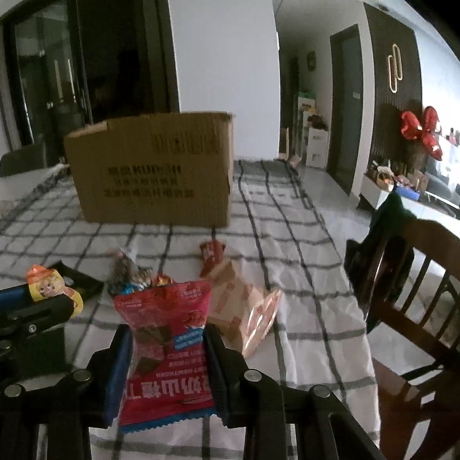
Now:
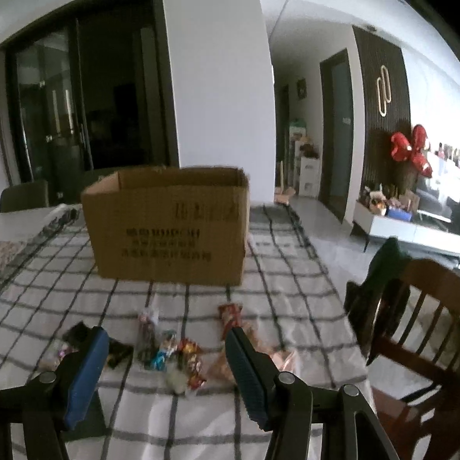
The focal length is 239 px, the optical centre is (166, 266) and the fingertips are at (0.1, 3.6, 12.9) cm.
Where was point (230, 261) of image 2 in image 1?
[214, 198]
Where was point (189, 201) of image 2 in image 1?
[168, 135]
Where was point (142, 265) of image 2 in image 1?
[125, 206]
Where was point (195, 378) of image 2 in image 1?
[165, 311]
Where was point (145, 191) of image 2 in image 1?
[125, 127]
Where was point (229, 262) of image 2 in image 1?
[213, 200]
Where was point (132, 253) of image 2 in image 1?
[114, 193]
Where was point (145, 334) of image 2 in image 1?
[118, 268]
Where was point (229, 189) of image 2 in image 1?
[209, 121]
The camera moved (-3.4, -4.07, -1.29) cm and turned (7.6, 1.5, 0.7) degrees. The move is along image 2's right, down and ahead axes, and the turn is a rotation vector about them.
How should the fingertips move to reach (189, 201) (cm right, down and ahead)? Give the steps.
Same point in image 1: (168, 135)
Lens distortion: large, but it has little effect on this depth
With the camera's turn undone = (168, 135) rotated by (-7.6, -1.5, -0.7) degrees = (160, 174)
Shift in x = 160 − 189 = -29 px
Pixels from centre = 160 − 166 = -6 px
Depth = (focal length × move right − pixels from centre × move ahead) / shift = (239 × (-3.4) − (-6) × (-1.29)) / (-29) = (-812.6 − 7.74) / (-29) = -820.34 / (-29) = 28.3 cm
Right of the camera = (x − centre x) × depth / focal length = (189 − 166) × 28.3 / 239 = 2.7 cm
Down from the camera = (y − centre y) × depth / focal length = (201 − 266) × 28.3 / 239 = -7.7 cm
Offset = (right, down, depth) − fingertips = (2.7, -7.7, 28.3) − (0.1, 3.6, 12.9) = (2.6, -11.3, 15.4) cm
If I closed now, would that point be between the fingertips? no
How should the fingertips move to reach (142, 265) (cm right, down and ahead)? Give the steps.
Same point in image 1: (125, 206)
Lens distortion: too large to triangulate
Depth by eye ≈ 35.8 cm
Right of the camera = (x − centre x) × depth / focal length = (142 − 166) × 35.8 / 239 = -3.6 cm
Down from the camera = (y − centre y) × depth / focal length = (265 − 266) × 35.8 / 239 = -0.1 cm
Offset = (right, down, depth) − fingertips = (-3.6, -0.1, 35.8) − (0.1, 3.6, 12.9) = (-3.7, -3.7, 22.9) cm
If I closed now, would that point be between the fingertips? no
